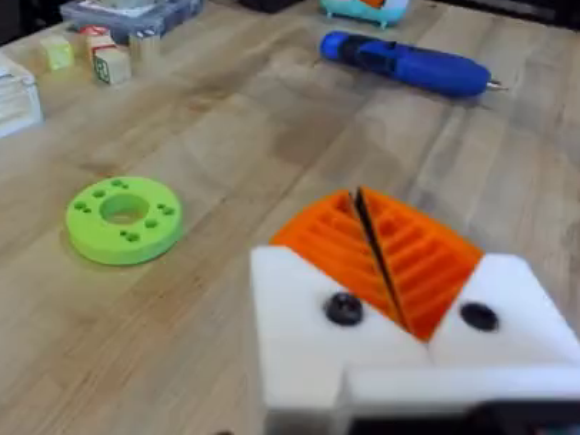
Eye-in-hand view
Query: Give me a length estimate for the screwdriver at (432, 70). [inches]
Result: 8.9 in.
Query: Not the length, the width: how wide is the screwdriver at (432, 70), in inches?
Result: 1.7 in.
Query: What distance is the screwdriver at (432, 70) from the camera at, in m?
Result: 0.604 m.
